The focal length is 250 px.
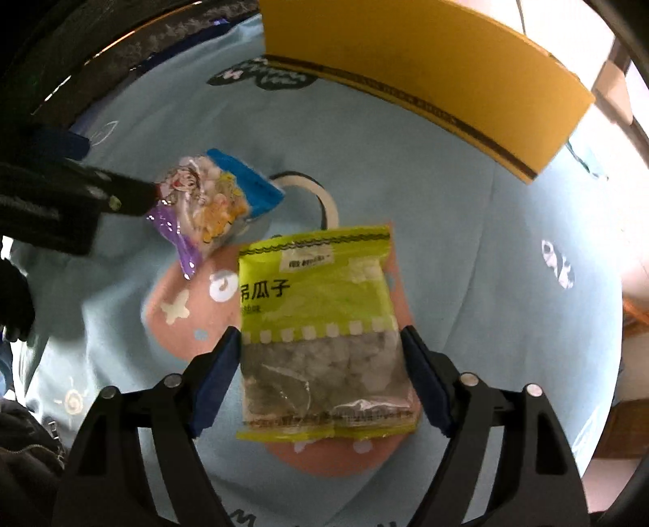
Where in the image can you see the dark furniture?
[81,53]

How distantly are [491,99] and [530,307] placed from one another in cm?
16.1

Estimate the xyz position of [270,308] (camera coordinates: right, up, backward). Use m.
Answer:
(-0.023, -0.019, -0.110)

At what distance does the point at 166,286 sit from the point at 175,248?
0.081ft

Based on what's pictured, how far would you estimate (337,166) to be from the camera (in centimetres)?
16.2

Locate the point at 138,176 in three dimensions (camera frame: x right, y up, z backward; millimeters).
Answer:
(-159, 78, -163)

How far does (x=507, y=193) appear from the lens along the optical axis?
0.161 m

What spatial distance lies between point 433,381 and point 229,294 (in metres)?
0.106

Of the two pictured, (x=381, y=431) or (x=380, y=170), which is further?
(x=380, y=170)

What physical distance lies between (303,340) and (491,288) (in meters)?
0.117

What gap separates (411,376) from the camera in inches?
3.65

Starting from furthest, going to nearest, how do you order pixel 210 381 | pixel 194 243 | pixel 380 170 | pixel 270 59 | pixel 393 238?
pixel 270 59 > pixel 380 170 > pixel 393 238 > pixel 194 243 > pixel 210 381

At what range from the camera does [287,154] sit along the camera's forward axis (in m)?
0.166

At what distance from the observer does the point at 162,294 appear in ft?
0.413

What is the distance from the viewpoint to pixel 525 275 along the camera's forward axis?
0.133 meters

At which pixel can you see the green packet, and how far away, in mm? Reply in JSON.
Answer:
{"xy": [321, 324], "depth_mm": 105}

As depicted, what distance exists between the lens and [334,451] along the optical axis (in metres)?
0.096

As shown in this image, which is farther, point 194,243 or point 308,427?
point 194,243

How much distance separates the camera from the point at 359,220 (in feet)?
0.475
